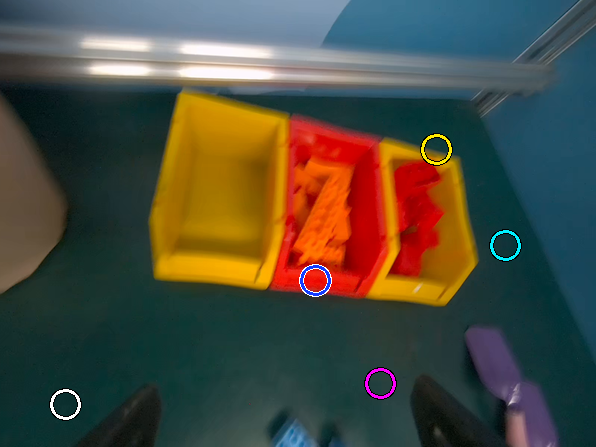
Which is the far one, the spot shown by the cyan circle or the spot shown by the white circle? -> The spot shown by the cyan circle.
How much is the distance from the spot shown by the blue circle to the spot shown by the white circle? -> 0.269m.
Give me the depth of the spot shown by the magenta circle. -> 0.307m.
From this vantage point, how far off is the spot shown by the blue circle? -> 0.284m.
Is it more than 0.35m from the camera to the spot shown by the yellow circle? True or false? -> True.
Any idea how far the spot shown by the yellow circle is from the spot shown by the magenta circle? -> 0.385m.
